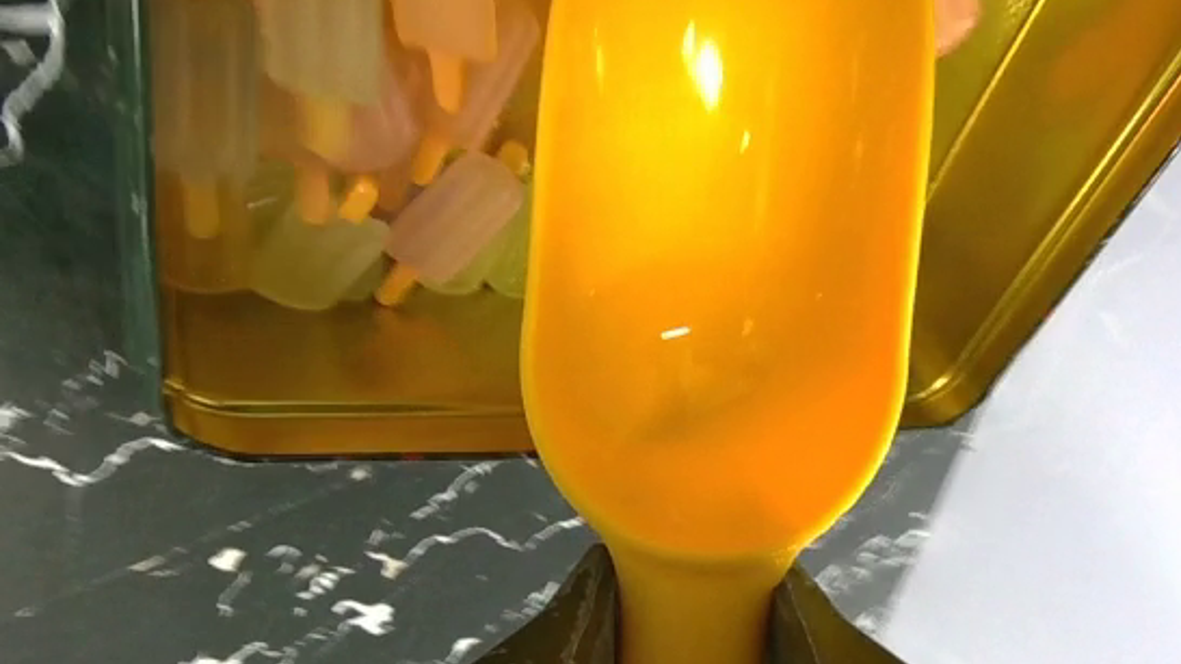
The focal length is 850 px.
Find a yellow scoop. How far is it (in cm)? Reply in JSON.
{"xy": [738, 109], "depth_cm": 10.9}
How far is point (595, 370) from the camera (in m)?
0.11
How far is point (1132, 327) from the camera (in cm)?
47.0
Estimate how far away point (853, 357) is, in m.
0.11
